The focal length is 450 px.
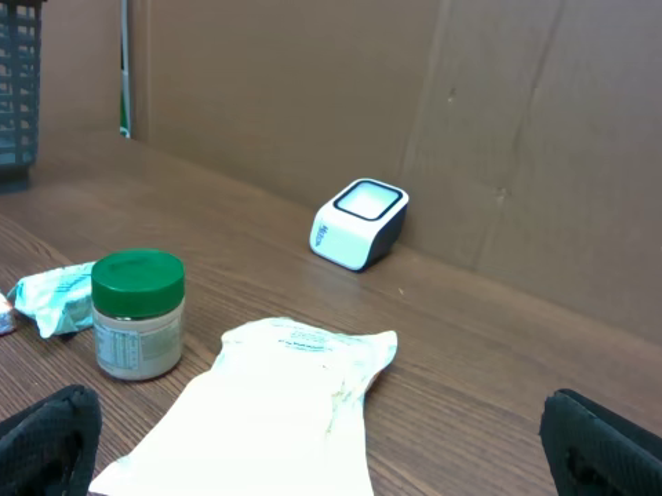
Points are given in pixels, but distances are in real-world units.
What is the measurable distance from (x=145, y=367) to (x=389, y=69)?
50.7 cm

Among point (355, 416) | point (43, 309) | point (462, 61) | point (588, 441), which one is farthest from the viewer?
point (462, 61)

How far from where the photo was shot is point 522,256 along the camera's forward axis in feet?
1.957

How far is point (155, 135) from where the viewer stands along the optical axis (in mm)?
1011

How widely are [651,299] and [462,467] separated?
1.189 ft

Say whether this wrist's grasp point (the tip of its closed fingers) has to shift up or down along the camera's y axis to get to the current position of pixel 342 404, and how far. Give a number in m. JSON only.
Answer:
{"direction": "down", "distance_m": 0.078}

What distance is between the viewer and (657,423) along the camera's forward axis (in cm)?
40.1

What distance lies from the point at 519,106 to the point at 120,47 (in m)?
0.913

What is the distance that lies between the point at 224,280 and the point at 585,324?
17.33 inches

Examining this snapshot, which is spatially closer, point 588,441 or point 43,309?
point 588,441

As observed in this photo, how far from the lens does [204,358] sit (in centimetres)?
38.3

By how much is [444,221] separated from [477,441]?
1.165ft

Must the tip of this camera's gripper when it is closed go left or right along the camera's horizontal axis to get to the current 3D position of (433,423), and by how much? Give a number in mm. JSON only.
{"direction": "right", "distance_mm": 82}

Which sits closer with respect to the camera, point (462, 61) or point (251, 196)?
point (462, 61)

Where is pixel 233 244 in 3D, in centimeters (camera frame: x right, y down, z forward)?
(-12.8, -0.5, 59.0)

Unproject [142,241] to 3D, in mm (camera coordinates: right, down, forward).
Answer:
(-235, -8, 557)

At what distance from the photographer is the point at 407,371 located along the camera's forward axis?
41.2 cm

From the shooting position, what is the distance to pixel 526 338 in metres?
0.499

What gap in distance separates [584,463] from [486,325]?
0.449 meters

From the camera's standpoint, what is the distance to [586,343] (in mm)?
508

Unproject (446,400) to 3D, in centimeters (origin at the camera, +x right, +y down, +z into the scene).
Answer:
(9.9, 13.1, 38.5)

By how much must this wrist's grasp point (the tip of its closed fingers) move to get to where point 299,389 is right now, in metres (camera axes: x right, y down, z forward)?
(-0.022, 0.068, 0.230)

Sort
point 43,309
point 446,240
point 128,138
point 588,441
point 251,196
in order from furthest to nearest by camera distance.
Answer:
point 128,138, point 251,196, point 446,240, point 43,309, point 588,441

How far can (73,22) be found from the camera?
0.941 meters

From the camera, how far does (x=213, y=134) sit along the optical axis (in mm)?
887

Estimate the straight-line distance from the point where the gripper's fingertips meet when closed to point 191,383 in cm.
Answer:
26.0
